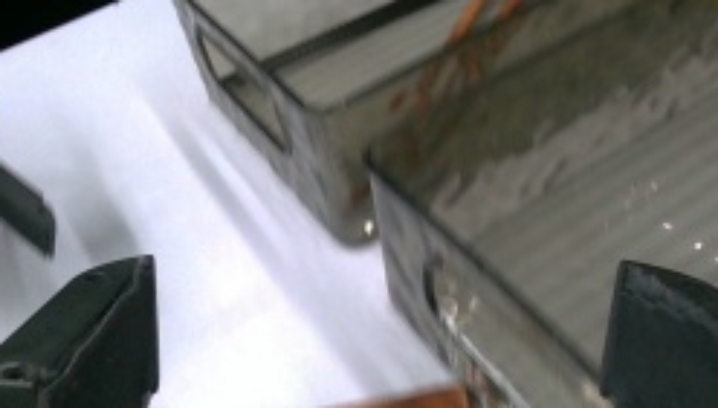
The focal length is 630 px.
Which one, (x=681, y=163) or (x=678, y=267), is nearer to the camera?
(x=678, y=267)

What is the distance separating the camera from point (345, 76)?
1.157 ft

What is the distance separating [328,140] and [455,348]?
0.08 meters

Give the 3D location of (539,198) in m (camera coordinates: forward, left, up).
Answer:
(0.275, -0.077, 0.002)

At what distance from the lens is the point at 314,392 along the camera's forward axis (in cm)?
22.6

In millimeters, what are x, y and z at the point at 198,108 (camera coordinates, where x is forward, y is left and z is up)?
(355, 91, 54)

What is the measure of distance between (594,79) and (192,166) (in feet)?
0.63

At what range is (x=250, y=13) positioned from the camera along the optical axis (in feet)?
1.14

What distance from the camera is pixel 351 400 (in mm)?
222

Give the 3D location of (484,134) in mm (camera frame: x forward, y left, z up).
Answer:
(230, -44, 24)

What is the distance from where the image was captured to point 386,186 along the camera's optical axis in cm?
18.7

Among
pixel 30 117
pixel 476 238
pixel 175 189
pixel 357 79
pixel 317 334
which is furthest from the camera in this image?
pixel 30 117

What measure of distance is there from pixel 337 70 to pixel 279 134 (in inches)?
3.44

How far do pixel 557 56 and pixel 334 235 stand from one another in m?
0.11

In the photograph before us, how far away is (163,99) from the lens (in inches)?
14.43

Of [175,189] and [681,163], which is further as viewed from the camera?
[175,189]

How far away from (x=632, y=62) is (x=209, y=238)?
0.19 meters

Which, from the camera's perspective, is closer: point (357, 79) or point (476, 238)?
point (476, 238)

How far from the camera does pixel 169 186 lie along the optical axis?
0.31 meters

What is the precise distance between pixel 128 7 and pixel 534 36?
1.031 feet

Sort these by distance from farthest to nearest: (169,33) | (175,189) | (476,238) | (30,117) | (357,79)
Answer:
1. (169,33)
2. (30,117)
3. (357,79)
4. (175,189)
5. (476,238)

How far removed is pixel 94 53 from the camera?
0.41 m

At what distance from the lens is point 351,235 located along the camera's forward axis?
0.26m
